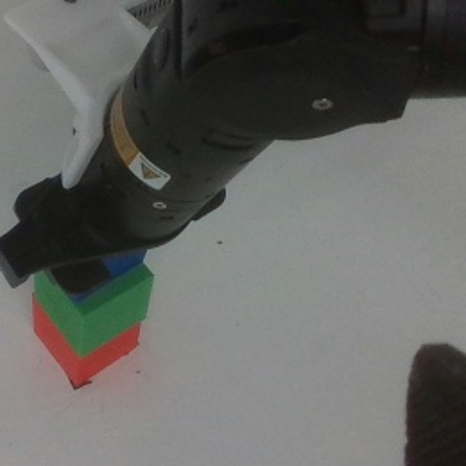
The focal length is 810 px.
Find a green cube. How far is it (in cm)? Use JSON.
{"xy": [90, 321], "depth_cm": 45.6}
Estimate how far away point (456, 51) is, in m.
0.21
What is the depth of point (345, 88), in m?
0.22
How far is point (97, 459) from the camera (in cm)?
49.7
